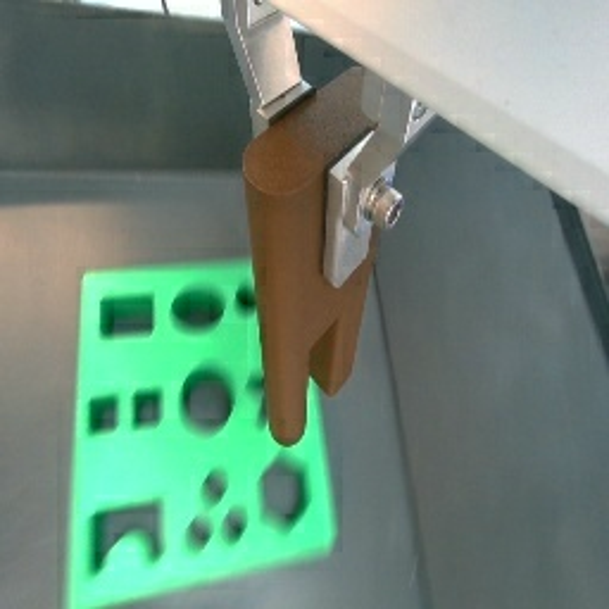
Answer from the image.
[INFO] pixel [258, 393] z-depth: 38 centimeters
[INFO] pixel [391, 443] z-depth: 44 centimeters
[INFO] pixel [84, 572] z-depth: 31 centimeters
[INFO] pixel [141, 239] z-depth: 45 centimeters
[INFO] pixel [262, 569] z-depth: 38 centimeters
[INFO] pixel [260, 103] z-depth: 13 centimeters
